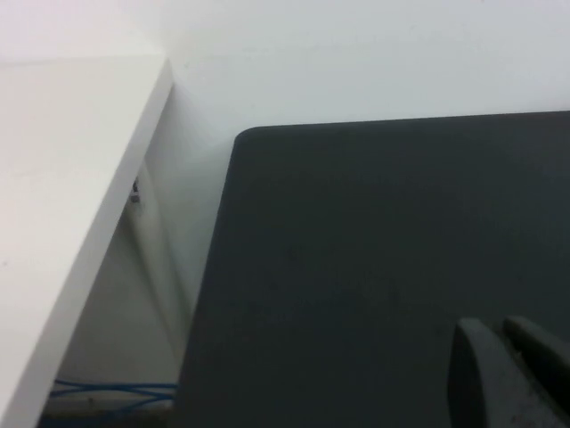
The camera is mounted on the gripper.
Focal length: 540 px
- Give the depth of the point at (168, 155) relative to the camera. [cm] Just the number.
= 63.7
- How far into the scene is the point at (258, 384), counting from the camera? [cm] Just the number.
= 38.3
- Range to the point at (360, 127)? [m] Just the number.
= 0.602
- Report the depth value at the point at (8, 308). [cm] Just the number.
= 34.9
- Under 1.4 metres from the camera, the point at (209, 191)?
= yes
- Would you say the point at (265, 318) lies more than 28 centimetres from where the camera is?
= yes
